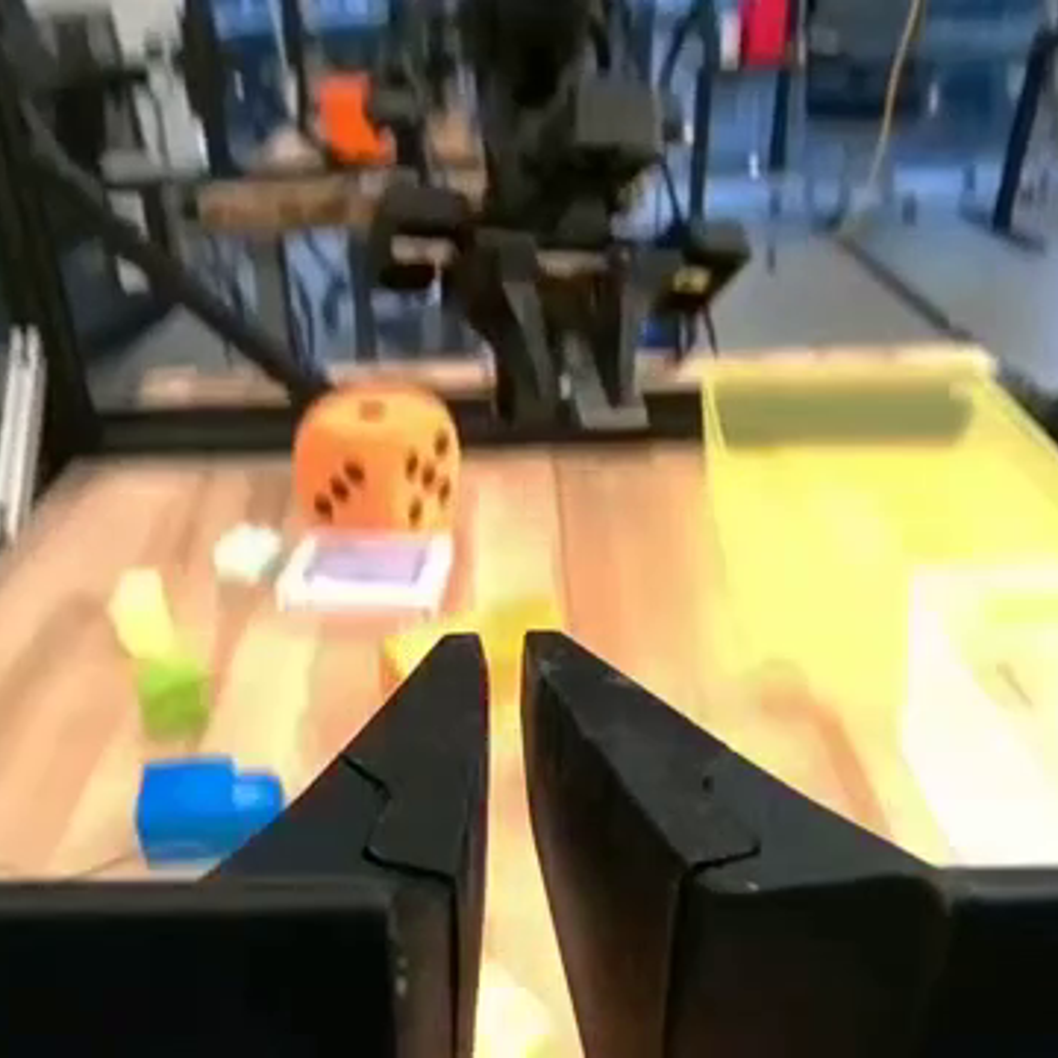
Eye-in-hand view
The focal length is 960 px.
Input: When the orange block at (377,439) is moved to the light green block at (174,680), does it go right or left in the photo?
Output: left
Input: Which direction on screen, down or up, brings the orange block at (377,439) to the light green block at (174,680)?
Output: down
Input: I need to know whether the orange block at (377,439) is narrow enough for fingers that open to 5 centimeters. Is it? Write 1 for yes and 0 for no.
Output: 0
